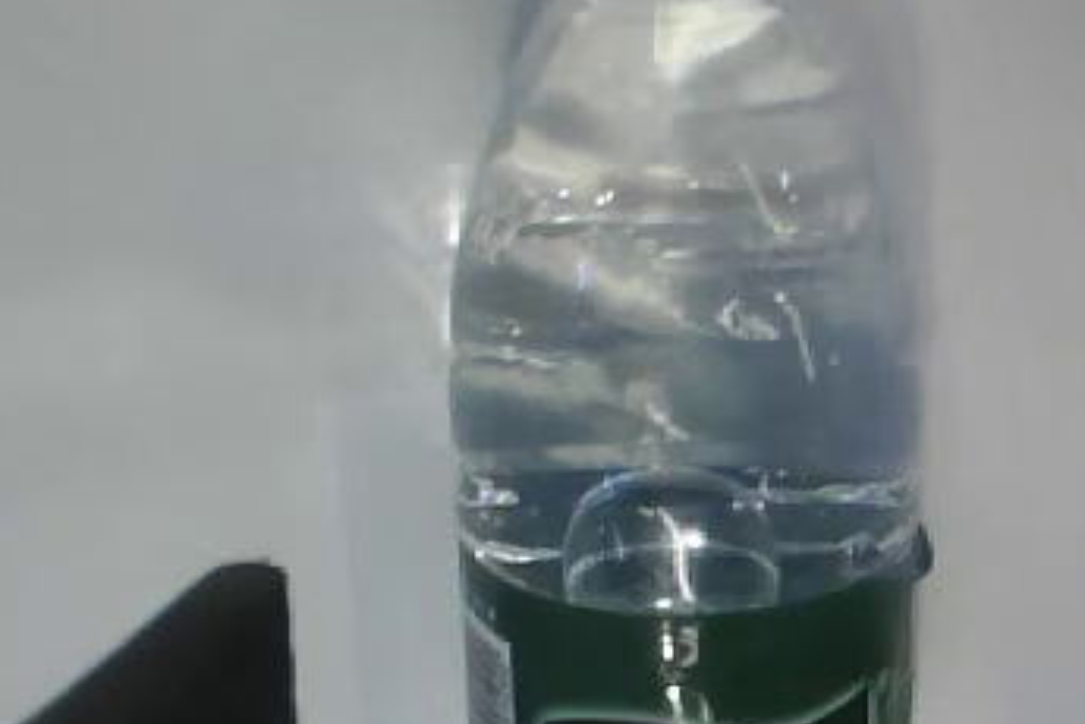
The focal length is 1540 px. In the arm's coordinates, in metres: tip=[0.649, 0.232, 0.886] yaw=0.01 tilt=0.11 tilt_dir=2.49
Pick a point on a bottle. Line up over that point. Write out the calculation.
Bottle: at (684, 391)
Where the gripper would land: (743, 380)
Error right in the picture ≈ -0.006 m
Error up in the picture ≈ -0.001 m
Picture right, in the arm's axes = (cos(yaw), sin(yaw)) = (cos(0.01), sin(0.01)) = (1.000, 0.010)
Picture up, in the arm's axes = (-sin(yaw), cos(yaw)) = (-0.010, 1.000)
Move = error right × picture right + error up × picture up = -0.006 × (1.000, 0.010) + (-0.001) × (-0.010, 1.000) = (-0.006, -0.001) m
Target = tip + move = (0.649, 0.232) + (-0.006, -0.001) = (0.643, 0.231) m
Length of the move = √((-0.006)² + (-0.001)²) = 0.006 m
Already lined up (within 0.02 m)? 0.006 < 0.02, so yes
